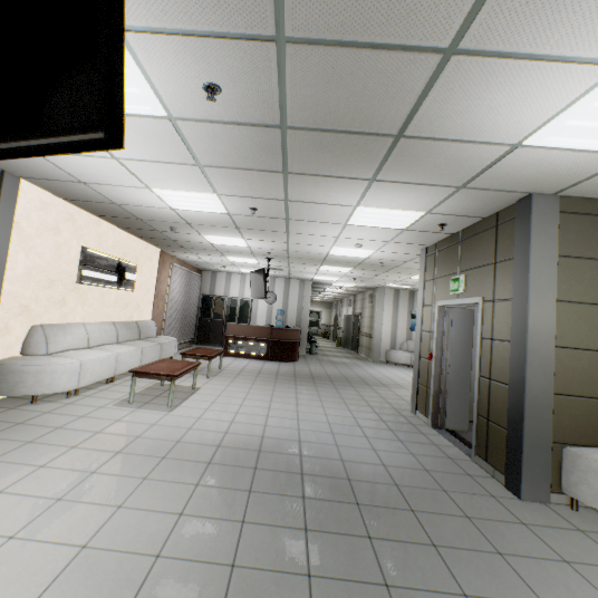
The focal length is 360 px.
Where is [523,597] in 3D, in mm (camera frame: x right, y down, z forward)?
(1447, 1926, 2495)

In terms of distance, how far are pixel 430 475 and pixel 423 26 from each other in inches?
169

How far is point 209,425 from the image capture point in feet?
16.7

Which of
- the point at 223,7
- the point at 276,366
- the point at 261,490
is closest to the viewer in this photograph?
the point at 223,7

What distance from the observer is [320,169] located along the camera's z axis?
12.7ft

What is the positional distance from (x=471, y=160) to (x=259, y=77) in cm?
217

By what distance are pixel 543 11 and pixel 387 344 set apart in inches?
585

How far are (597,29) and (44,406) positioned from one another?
6.81m

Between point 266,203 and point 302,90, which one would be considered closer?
point 302,90

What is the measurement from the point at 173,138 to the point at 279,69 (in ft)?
5.10

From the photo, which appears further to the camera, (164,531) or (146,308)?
(146,308)

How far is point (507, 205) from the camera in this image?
4.57m

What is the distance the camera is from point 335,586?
235 cm

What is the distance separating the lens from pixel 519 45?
2006 millimetres

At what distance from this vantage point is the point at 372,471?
4.21 meters

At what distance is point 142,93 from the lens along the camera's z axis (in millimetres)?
2685

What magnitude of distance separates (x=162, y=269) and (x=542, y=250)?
1003cm

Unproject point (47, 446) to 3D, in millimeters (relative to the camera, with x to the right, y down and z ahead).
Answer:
(-2719, 1588, 3787)

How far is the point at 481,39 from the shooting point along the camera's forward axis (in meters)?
1.98

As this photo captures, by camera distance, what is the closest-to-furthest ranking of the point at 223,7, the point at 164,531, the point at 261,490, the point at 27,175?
the point at 223,7, the point at 164,531, the point at 261,490, the point at 27,175

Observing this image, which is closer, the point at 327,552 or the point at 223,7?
the point at 223,7

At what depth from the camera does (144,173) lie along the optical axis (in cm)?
443

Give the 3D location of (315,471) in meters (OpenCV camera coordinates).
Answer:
(0.17, 1.87, 4.02)
